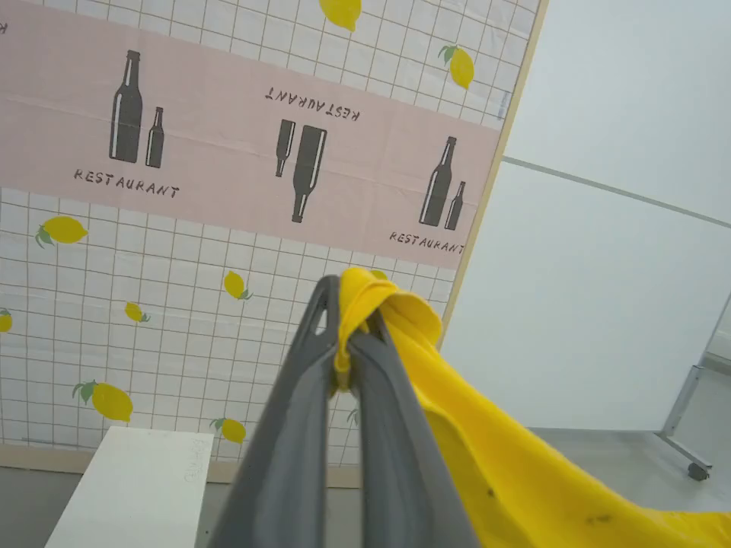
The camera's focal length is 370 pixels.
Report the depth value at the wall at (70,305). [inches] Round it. 26 inches
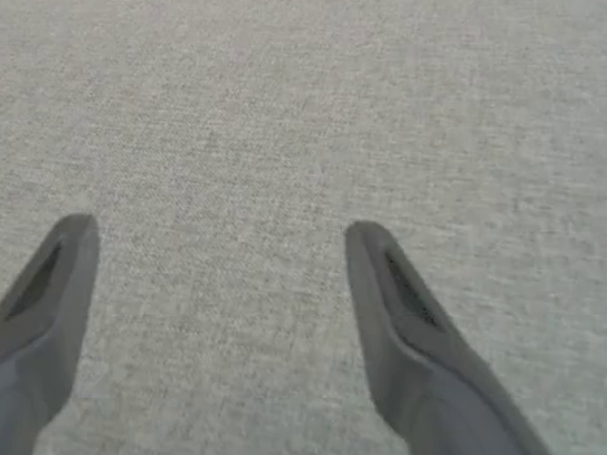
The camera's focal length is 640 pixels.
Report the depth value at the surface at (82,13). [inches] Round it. 10 inches
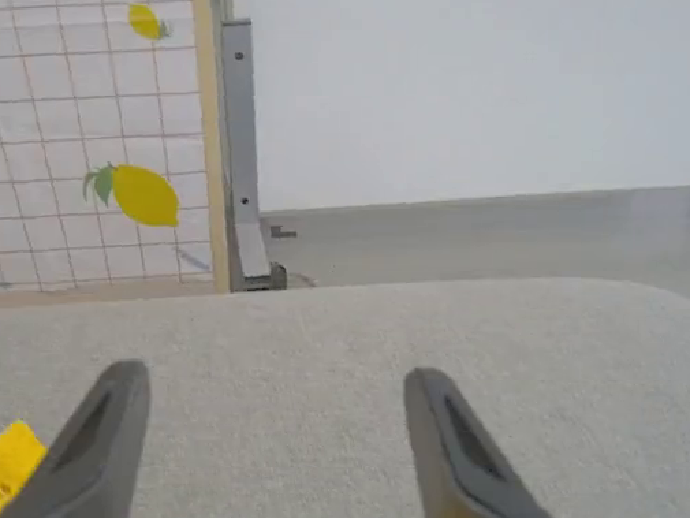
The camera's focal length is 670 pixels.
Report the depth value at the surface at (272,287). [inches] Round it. 39 inches
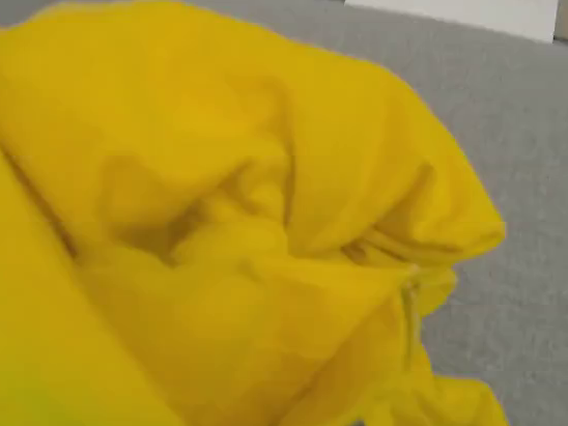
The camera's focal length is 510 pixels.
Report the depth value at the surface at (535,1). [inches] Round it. 23 inches
